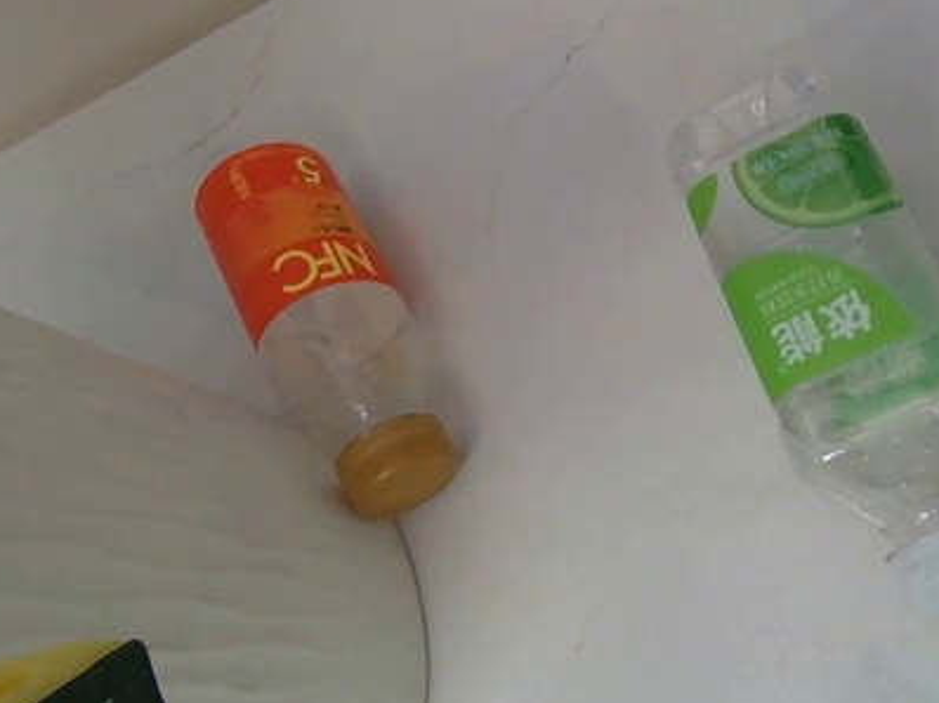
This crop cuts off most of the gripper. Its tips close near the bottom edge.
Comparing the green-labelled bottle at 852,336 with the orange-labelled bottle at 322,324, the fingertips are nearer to the green-labelled bottle.
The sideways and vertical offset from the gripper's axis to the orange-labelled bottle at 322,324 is 4.0 inches left and 2.6 inches down.
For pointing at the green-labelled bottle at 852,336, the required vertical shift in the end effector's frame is down.
